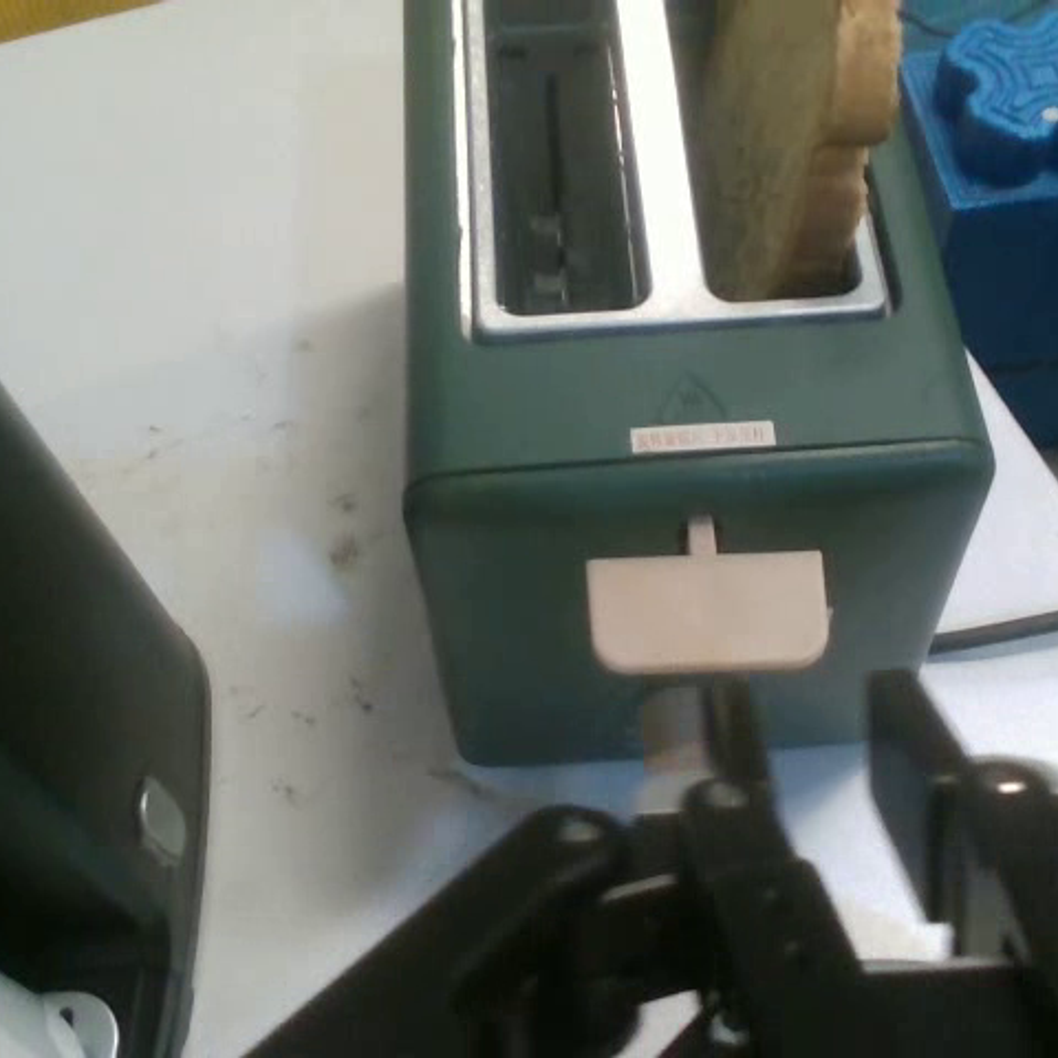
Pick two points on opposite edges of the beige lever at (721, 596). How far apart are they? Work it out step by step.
Real size ≈ 5.0 cm
Endpoints: (589, 596), (825, 596)
Size in the image = 825 − 589 = 236 px
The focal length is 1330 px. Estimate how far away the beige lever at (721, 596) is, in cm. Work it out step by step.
Distance from the camera = focal length × real size ÷ size in the image = 1330 × 5.0 ÷ 236 = 28.2 cm
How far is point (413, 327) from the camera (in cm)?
30.8
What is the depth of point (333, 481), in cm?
47.1
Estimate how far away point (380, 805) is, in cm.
40.6
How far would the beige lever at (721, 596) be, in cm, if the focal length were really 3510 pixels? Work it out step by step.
Distance from the camera = focal length × real size ÷ size in the image = 3510 × 5.0 ÷ 236 = 74.4 cm
